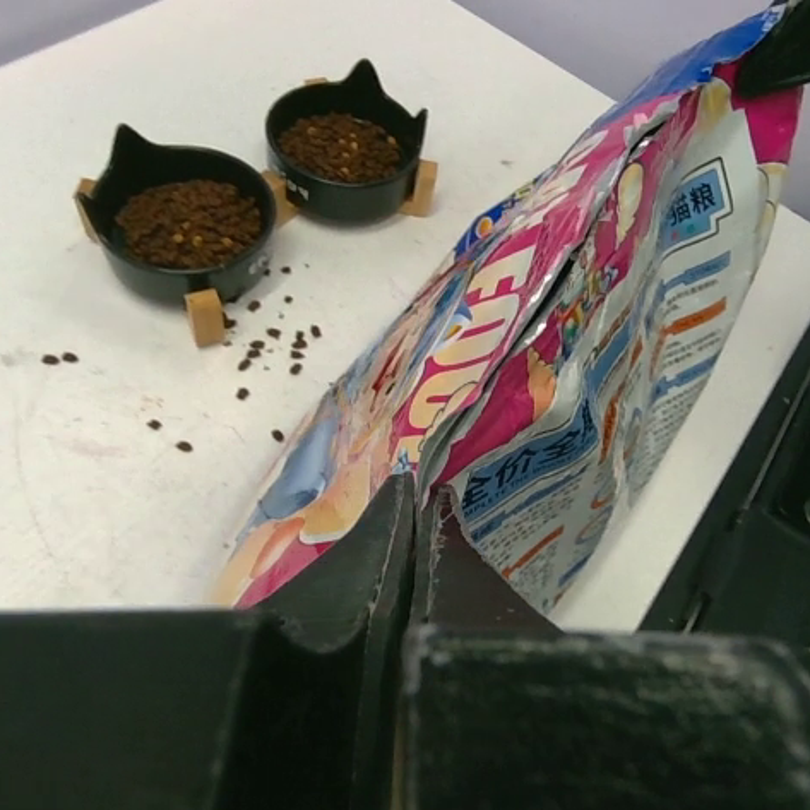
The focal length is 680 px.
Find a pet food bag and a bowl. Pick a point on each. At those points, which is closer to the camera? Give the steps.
Pet food bag: at (536, 381), depth ≈ 16.8 cm
Bowl: at (334, 201), depth ≈ 53.0 cm
Depths: 16.8 < 53.0
Closer: pet food bag
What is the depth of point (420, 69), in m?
0.693
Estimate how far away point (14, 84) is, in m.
0.575
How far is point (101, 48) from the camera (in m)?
0.619
